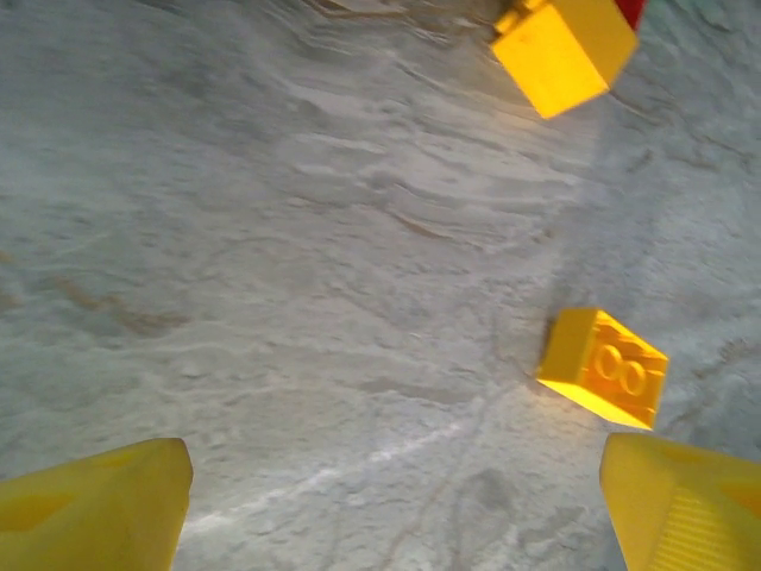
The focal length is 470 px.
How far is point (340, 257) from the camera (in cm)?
15.3
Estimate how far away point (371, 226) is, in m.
0.159
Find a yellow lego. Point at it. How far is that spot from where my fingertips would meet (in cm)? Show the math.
Where the fingertips would meet: pixel (392, 461), depth ≈ 9.3 cm
Yellow lego: pixel (601, 369), depth ≈ 17.6 cm
Forward = object depth - fingertip depth = 17.6 - 9.3 = 8.3 cm
Right of the fingertips ≈ 8.0 cm
Down from the fingertips ≈ -0.4 cm
Straight-line distance = √(forward² + right² + down²) = √(8.3² + 8.0² + (-0.4)²) = 11.5 cm
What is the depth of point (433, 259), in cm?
16.9
